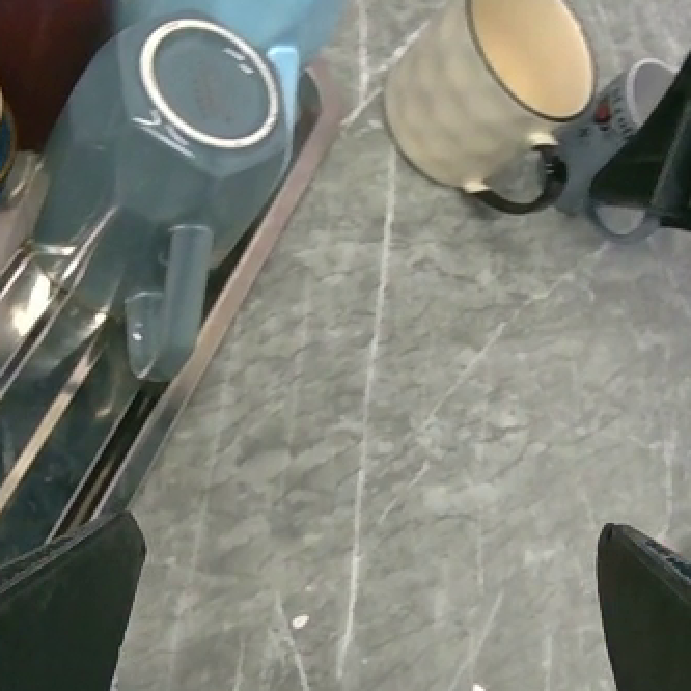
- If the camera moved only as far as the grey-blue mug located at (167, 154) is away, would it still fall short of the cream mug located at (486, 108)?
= yes
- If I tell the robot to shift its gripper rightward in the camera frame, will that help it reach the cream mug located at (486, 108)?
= yes
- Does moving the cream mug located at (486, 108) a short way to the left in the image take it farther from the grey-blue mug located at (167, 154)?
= no
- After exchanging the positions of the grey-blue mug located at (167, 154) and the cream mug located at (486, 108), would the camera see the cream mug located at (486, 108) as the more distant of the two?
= no
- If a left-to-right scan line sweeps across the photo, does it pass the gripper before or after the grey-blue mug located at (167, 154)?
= after
